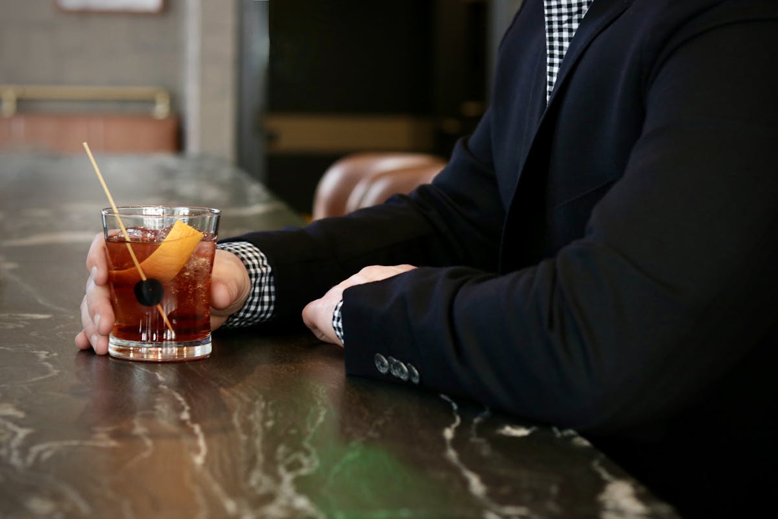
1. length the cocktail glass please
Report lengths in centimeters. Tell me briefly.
9.5 cm.
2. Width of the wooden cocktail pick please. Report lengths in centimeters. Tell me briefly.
Roughly 0.3 cm.
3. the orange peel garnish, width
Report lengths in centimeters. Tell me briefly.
Close to 2.1 cm.
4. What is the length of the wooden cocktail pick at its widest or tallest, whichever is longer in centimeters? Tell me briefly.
Looks like 13.1 cm.
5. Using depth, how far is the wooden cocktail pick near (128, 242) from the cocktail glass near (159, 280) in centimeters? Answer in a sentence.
I'd say 3.1 cm.
